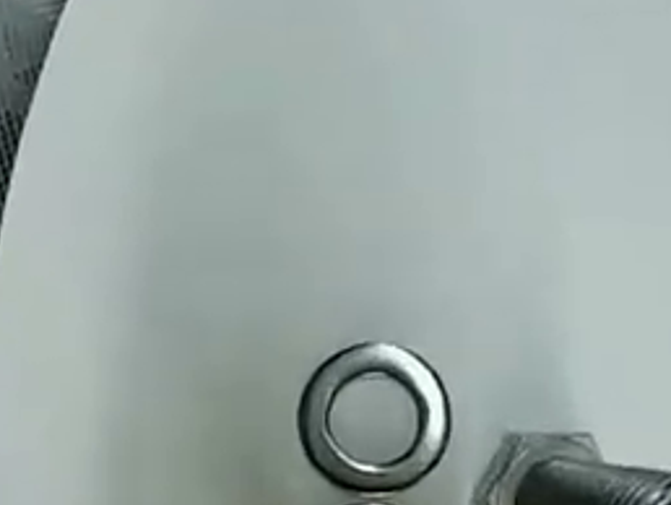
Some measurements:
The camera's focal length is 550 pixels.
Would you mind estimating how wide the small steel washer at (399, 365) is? 3.6cm
